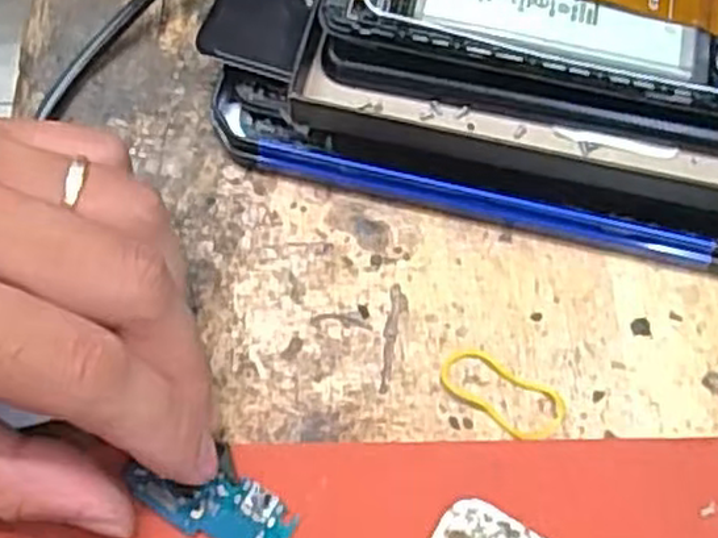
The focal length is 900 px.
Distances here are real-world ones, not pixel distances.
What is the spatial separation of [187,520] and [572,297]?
0.402 ft

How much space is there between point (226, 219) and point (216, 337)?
37mm

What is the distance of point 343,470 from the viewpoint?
0.246 metres

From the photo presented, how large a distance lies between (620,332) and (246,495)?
114mm

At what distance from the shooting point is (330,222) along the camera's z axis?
0.908 feet

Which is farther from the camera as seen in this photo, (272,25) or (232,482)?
(272,25)

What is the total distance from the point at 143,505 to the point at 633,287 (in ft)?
0.488

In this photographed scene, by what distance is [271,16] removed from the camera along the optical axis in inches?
11.29

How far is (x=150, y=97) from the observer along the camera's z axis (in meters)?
0.293

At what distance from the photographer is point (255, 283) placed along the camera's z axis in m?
0.272

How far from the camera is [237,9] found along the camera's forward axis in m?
0.288

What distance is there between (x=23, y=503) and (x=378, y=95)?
0.143 m

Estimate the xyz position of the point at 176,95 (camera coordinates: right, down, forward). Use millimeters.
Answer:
(-59, -57, 293)

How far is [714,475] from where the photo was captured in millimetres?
243

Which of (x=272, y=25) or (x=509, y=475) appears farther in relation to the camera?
(x=272, y=25)

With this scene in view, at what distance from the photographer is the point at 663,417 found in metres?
0.254

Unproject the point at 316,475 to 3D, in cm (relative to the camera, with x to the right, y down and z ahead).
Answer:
(-1.1, 5.3, 24.6)

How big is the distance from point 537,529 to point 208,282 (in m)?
0.115

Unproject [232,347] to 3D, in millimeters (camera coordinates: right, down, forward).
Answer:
(-36, 22, 265)

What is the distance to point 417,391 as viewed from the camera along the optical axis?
0.260 meters
